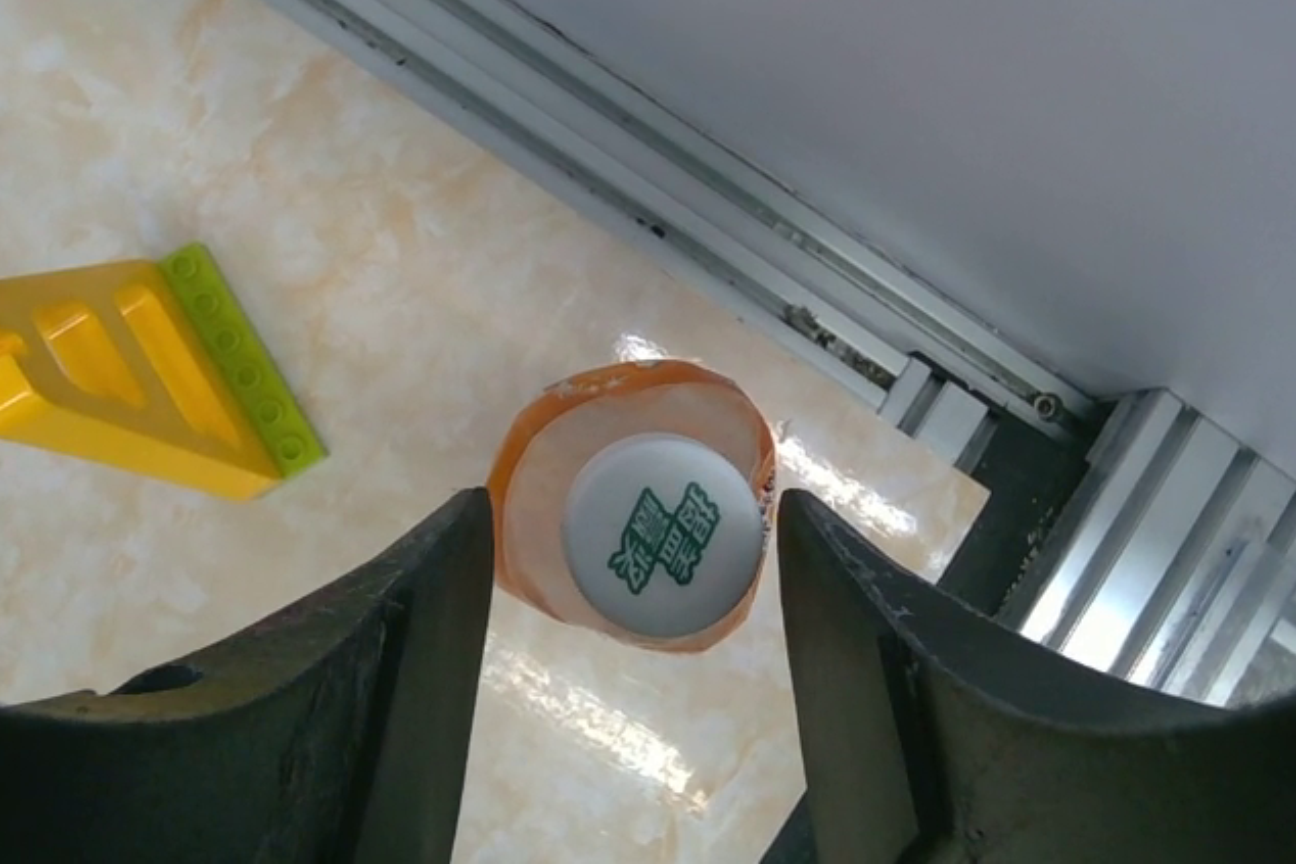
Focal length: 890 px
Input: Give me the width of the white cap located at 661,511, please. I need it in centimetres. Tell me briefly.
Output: The physical width of the white cap located at 661,511 comes out to 3 cm.
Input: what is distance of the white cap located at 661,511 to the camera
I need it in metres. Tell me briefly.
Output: Looking through the camera, the white cap located at 661,511 is about 0.13 m away.
